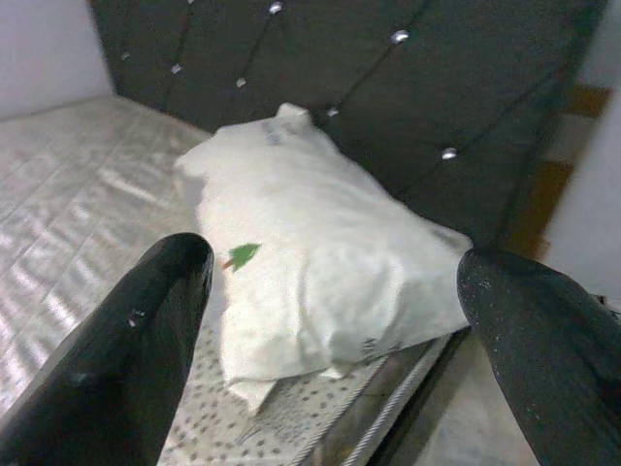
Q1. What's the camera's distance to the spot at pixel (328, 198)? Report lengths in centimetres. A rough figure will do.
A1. 59 centimetres

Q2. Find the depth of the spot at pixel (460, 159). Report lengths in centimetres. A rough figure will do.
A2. 73 centimetres

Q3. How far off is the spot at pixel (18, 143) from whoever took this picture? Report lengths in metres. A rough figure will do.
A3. 1.08 metres

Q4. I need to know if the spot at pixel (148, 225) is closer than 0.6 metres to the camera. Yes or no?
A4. No

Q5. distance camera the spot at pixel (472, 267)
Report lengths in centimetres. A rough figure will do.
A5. 10 centimetres

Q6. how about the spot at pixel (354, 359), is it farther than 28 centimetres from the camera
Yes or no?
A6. Yes

